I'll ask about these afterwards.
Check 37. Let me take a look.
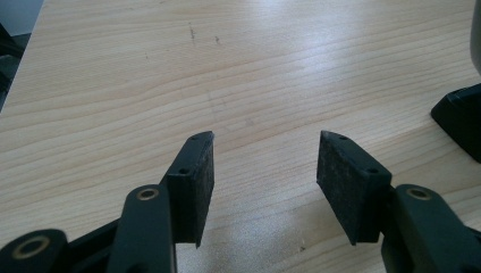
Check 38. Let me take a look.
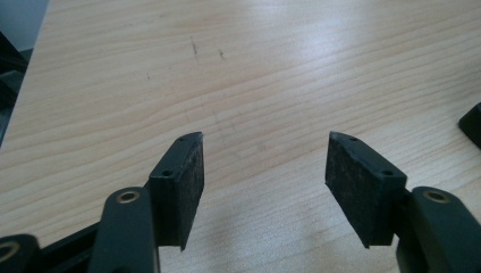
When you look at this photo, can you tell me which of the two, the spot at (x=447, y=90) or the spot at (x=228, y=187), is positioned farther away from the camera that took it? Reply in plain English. From the camera's viewpoint, the farther of the spot at (x=447, y=90) and the spot at (x=228, y=187) is the spot at (x=447, y=90).
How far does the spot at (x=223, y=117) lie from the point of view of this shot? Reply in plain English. Measured from the camera, the spot at (x=223, y=117) is 17.0 cm away.
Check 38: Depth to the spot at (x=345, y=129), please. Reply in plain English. The spot at (x=345, y=129) is at a depth of 15.6 cm.
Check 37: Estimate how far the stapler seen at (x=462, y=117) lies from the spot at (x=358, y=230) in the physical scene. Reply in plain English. In the real scene, the spot at (x=358, y=230) and the stapler seen at (x=462, y=117) are separated by 12.3 cm, point to point.
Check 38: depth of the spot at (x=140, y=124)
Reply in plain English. The spot at (x=140, y=124) appears at a camera distance of 17.3 cm.
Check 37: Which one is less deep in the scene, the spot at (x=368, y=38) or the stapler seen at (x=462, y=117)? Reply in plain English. When the spot at (x=368, y=38) and the stapler seen at (x=462, y=117) are compared by distance to the camera, the closer is the stapler seen at (x=462, y=117).
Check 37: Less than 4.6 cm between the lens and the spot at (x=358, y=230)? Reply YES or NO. NO
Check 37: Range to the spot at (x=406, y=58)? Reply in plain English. Looking through the camera, the spot at (x=406, y=58) is about 20.1 cm away.
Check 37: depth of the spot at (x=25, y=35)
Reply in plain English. The spot at (x=25, y=35) appears at a camera distance of 122.4 cm.
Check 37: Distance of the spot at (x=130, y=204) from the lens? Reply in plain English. Relative to the camera, the spot at (x=130, y=204) sits at a depth of 6.4 cm.
